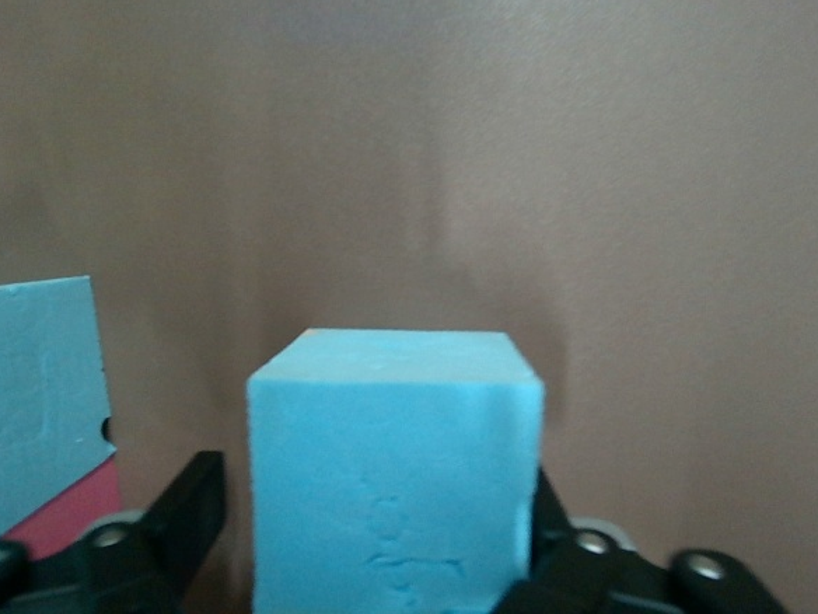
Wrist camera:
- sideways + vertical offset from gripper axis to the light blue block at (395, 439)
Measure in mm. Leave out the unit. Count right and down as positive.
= (9, -37)
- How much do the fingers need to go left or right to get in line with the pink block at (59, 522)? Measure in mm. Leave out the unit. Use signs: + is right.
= -85
